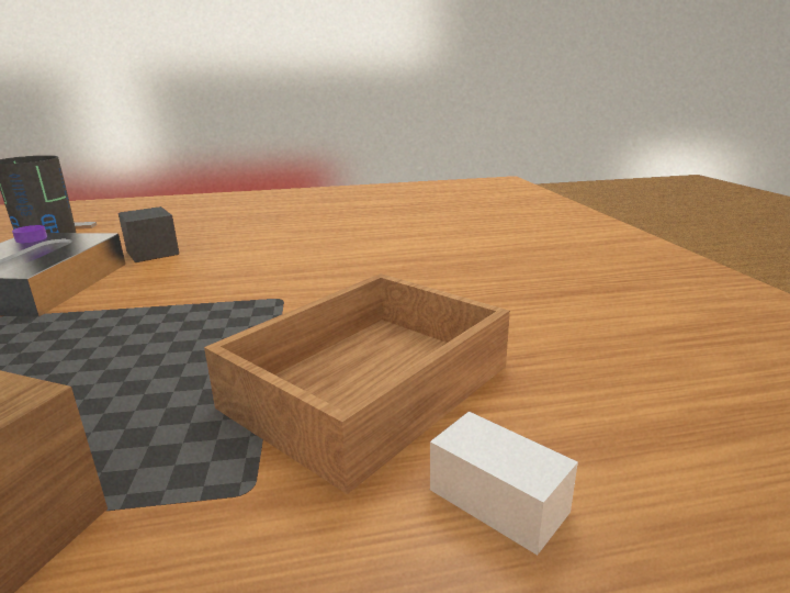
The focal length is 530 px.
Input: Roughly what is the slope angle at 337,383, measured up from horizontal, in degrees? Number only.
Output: 0
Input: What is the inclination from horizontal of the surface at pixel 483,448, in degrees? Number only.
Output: 0
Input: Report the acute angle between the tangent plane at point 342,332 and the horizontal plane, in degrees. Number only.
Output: 89
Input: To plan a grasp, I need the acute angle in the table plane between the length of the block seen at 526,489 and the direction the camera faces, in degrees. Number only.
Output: 48
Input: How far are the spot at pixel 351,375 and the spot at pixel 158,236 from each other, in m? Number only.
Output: 0.352
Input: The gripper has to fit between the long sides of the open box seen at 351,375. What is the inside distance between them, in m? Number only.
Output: 0.100
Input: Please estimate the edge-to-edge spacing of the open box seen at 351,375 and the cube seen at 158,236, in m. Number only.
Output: 0.297
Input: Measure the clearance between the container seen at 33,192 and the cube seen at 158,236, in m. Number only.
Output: 0.063
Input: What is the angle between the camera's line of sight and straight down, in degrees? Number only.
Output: 67
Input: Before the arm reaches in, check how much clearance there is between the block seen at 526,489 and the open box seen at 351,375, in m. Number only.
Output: 0.029
